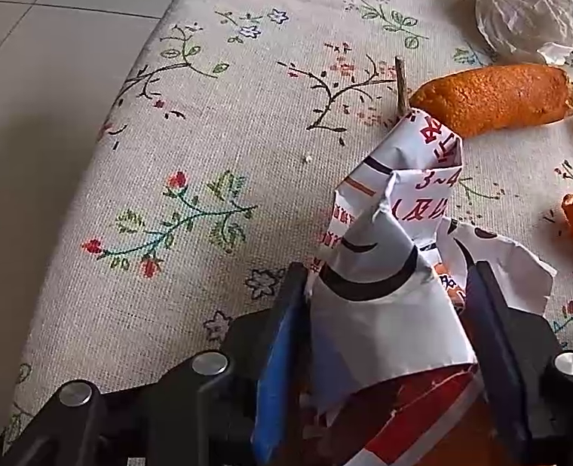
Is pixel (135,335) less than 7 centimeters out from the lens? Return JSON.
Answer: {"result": false}
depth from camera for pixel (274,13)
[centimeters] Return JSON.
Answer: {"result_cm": 19.0}
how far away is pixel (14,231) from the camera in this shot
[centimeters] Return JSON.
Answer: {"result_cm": 58.8}
